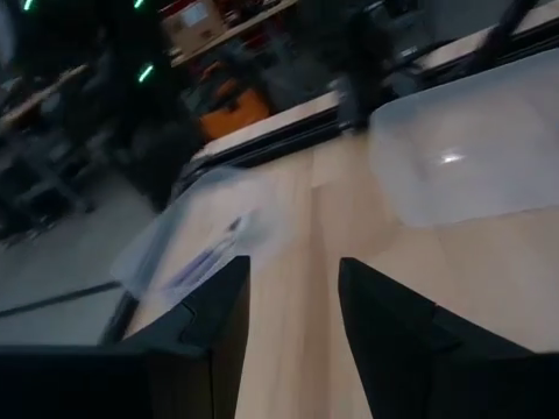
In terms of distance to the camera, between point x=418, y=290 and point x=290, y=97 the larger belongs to point x=290, y=97.
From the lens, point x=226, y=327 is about 7 cm away.
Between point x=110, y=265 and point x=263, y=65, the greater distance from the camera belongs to point x=263, y=65.
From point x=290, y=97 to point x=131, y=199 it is 154 cm.
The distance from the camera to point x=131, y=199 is 309 cm.
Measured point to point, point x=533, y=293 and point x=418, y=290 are 8 cm apart.
